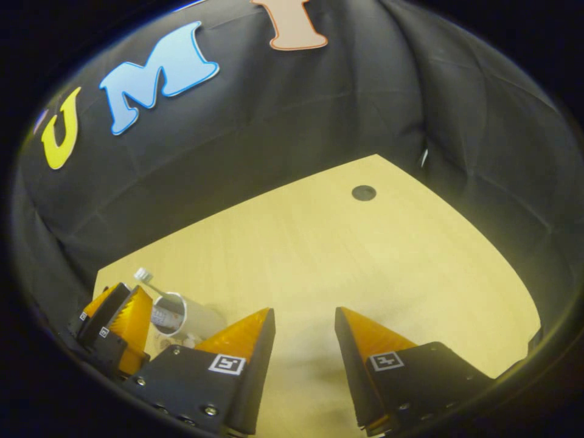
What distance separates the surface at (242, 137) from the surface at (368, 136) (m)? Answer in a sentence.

The vector from the surface at (242, 137) to the surface at (368, 136) has a length of 0.355 m.

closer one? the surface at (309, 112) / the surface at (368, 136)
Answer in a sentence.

Of the surface at (309, 112) and the surface at (368, 136), the lower depth value goes to the surface at (309, 112).

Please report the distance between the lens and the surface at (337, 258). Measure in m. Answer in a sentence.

Seen from the camera, the surface at (337, 258) lies at a depth of 0.314 m.

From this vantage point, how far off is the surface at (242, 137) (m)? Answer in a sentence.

From the viewpoint of this photo, the surface at (242, 137) is 0.439 m away.

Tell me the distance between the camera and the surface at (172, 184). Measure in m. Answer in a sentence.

The surface at (172, 184) has a depth from the camera of 0.460 m.

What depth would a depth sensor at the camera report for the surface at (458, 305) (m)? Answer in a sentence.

The estimated depth of the surface at (458, 305) from the camera is 0.187 m.

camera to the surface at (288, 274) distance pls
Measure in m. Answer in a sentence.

Seen from the camera, the surface at (288, 274) lies at a depth of 0.313 m.

